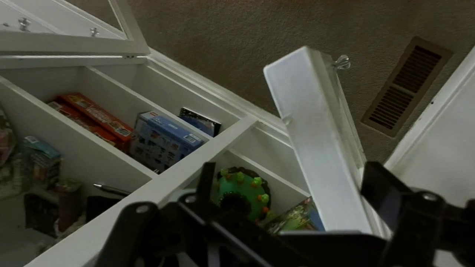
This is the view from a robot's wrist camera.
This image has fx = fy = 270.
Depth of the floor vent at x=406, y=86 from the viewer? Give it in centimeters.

Depth: 96.2 cm.

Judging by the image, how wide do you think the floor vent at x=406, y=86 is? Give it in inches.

I'd put it at 5.4 in.

